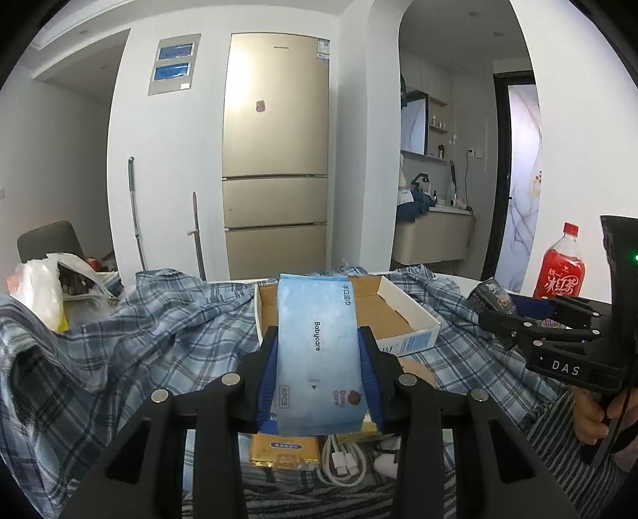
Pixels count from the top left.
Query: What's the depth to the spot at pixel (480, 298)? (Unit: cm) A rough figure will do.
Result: 17
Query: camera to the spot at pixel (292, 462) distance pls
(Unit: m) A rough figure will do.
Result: 0.15
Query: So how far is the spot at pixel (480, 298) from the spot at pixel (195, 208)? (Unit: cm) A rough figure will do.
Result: 135
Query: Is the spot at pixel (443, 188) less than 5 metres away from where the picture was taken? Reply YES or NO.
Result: YES
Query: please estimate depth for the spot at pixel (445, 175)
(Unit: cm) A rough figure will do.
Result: 197
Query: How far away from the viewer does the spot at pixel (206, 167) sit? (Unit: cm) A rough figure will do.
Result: 138
